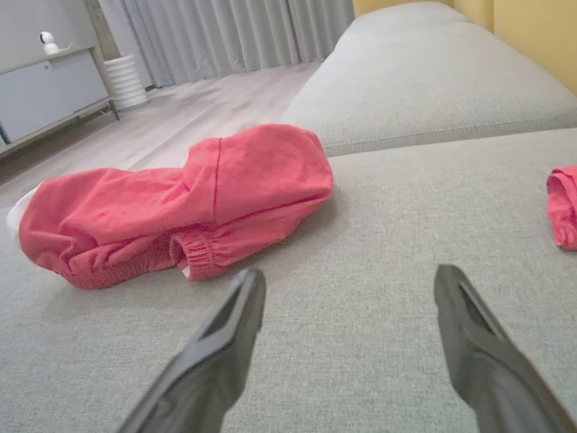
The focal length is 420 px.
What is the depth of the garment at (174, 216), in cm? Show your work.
Actual size ≈ 24.1 cm
Endpoints: (25, 255), (333, 176)
Size in pixels = sqrt((333 - 25)^2 + (255 - 176)^2) = 318 px
Depth = focal length * actual size / size in pixels = 420 * 24.1 / 318 = 31.8 cm
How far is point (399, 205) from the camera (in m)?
0.352
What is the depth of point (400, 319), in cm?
25.0
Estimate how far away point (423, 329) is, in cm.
24.1
